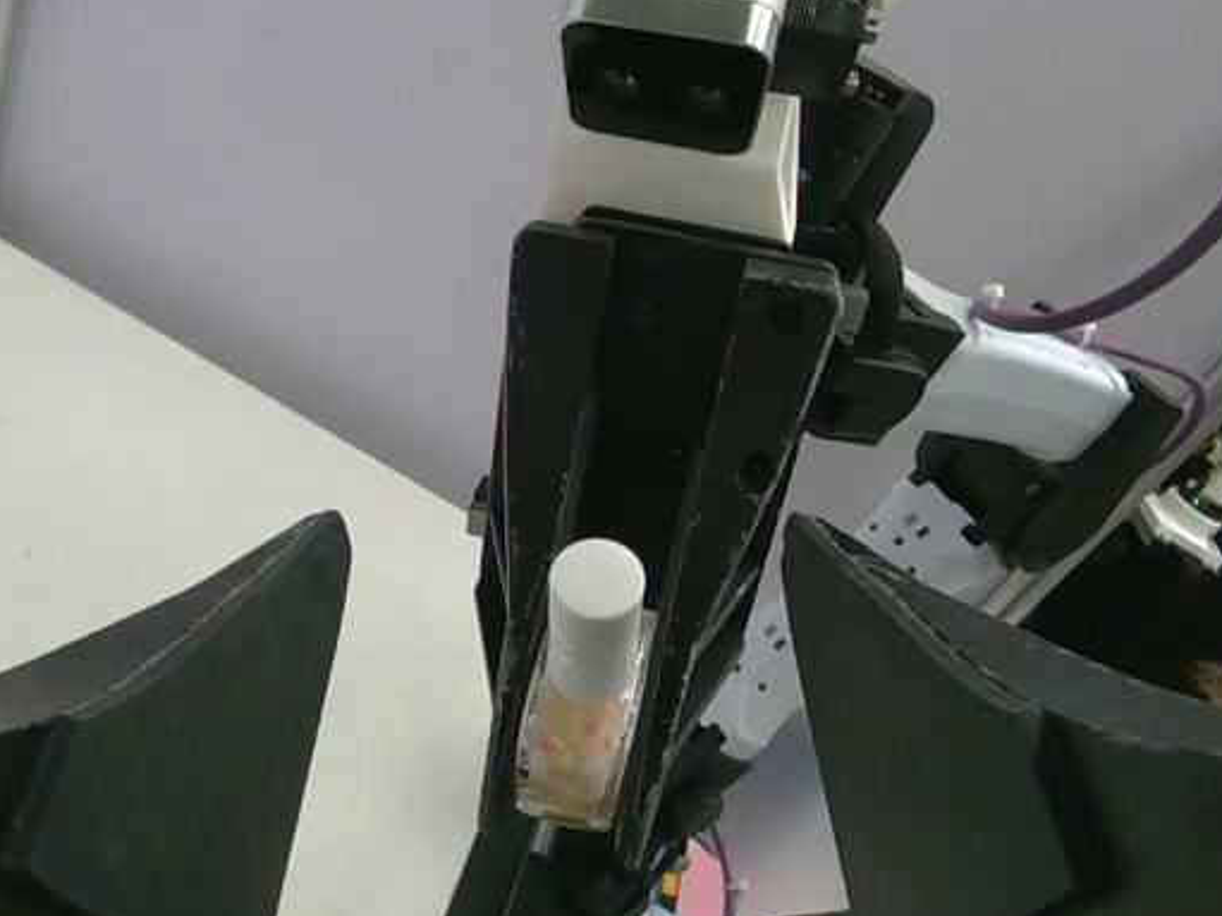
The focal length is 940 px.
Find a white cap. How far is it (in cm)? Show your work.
Location: (596, 572)
Edges: (547, 620), (638, 622)
Apparent size = sqrt((638 - 547)**2 + (622 - 620)**2) = 91 px
Actual size ~ 1.5 cm
Depth = focal length * actual size / apparent size = 940 * 1.5 / 91 = 15.5 cm
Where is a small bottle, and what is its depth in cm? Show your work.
Location: (584, 687)
Edges: (535, 673), (639, 692)
Apparent size = sqrt((639 - 535)**2 + (692 - 673)**2) = 106 px
Actual size ~ 1.9 cm
Depth = focal length * actual size / apparent size = 940 * 1.9 / 106 = 16.8 cm
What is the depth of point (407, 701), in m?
0.653
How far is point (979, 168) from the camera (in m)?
0.699
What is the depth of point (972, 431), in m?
0.439
